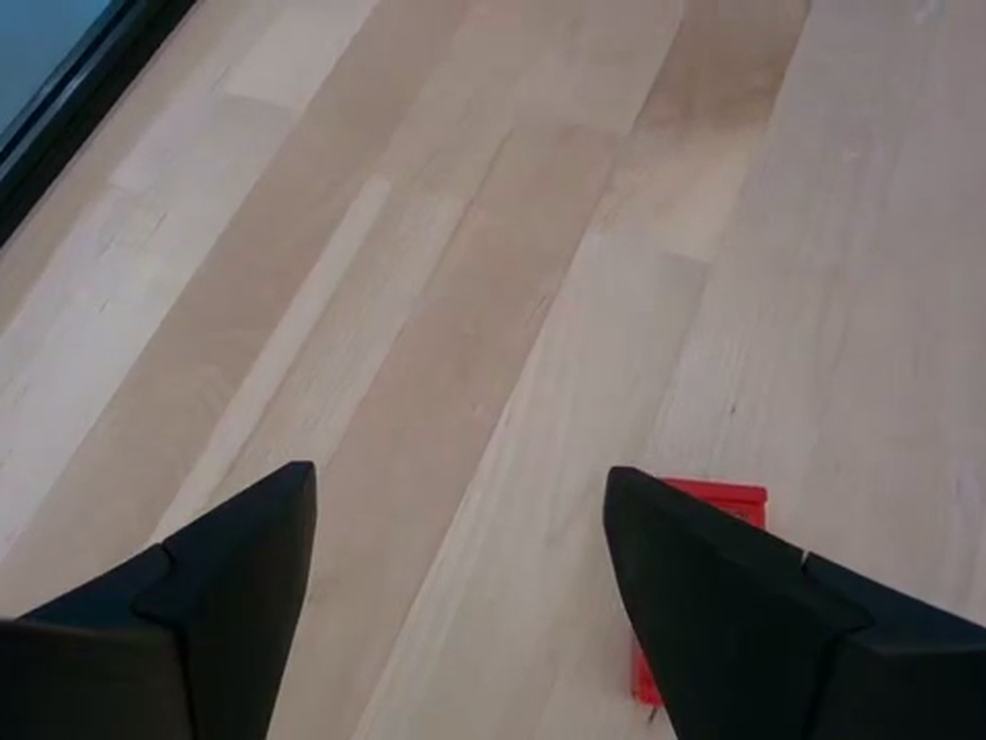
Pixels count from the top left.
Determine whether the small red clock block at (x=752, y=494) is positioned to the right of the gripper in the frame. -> Yes.
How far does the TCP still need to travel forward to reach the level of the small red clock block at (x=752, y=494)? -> 0.075 m.
